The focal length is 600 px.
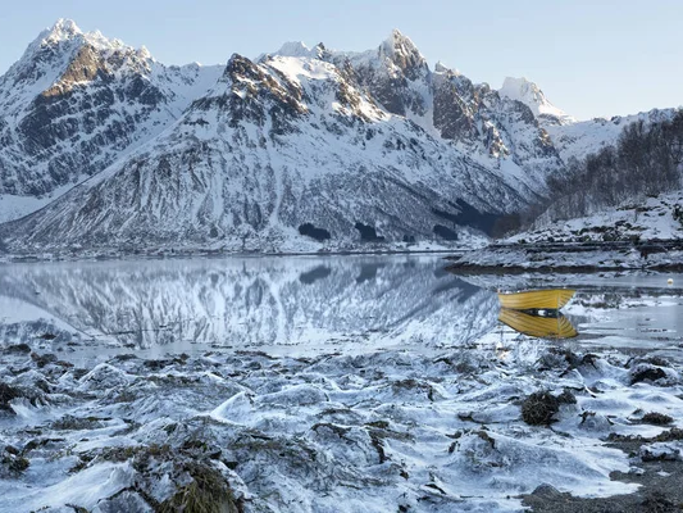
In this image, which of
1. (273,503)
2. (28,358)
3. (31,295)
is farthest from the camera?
(31,295)

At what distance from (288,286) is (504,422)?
55.2 meters

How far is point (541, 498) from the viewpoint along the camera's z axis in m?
8.53

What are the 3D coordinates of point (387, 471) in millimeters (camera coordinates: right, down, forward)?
(740, 3441, 9605)

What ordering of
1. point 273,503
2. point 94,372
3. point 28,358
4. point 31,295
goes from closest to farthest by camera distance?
point 273,503 < point 94,372 < point 28,358 < point 31,295

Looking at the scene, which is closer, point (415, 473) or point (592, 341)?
point (415, 473)

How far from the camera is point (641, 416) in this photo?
42.7ft

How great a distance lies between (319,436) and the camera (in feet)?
35.7

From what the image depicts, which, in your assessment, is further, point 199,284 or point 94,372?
point 199,284

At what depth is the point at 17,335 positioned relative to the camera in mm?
38047

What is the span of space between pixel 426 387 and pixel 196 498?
10.3 m

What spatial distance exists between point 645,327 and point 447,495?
27.5 m

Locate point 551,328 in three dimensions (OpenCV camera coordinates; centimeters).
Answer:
(1184, 409, 3372)

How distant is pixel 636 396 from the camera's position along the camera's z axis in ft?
49.2

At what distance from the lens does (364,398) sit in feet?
52.4

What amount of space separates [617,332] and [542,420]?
20669 mm

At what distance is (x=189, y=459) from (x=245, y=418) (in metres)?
5.38

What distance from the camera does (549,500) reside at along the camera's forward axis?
839cm

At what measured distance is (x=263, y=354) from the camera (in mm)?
27612

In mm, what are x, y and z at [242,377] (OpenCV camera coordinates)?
(-3237, 3979, 19704)

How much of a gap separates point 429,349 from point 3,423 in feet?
63.4

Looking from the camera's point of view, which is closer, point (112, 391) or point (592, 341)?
point (112, 391)

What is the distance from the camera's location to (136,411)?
14416 mm
